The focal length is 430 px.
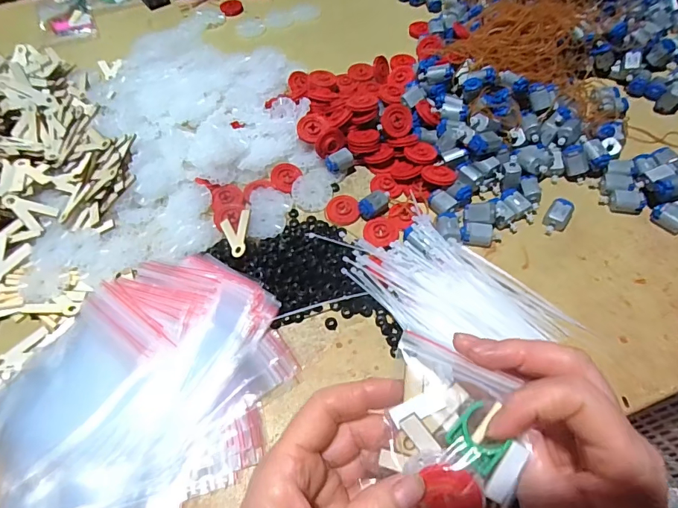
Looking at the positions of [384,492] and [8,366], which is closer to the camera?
[384,492]

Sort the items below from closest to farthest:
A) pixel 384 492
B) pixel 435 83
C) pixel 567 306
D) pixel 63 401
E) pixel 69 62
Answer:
pixel 384 492, pixel 63 401, pixel 567 306, pixel 435 83, pixel 69 62

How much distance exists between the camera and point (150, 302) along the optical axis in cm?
35.3

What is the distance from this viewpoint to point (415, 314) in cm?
34.4

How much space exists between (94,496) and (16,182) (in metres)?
0.298

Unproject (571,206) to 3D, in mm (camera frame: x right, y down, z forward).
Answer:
(210, -43, 392)

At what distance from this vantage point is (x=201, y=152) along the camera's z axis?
427 millimetres

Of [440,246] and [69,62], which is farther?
[69,62]

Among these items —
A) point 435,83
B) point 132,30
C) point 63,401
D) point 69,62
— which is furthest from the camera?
point 132,30

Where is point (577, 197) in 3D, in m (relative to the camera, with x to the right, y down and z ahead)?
(0.228, -0.055, 0.416)

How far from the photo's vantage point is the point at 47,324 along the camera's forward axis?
362mm

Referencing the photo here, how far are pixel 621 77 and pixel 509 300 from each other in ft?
1.101

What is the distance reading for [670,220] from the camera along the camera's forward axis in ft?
1.253

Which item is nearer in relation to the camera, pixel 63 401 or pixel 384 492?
pixel 384 492

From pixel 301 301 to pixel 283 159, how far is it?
162mm

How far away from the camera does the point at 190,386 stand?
32.5cm

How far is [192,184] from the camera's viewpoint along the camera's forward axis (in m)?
0.426

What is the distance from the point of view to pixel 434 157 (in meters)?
0.431

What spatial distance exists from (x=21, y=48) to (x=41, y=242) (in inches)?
12.60

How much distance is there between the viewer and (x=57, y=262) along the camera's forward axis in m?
0.388

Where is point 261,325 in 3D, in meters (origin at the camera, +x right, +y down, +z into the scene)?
(-0.062, 0.058, 0.349)

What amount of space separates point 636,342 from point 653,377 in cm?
2.8

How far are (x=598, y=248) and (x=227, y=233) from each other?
0.330m
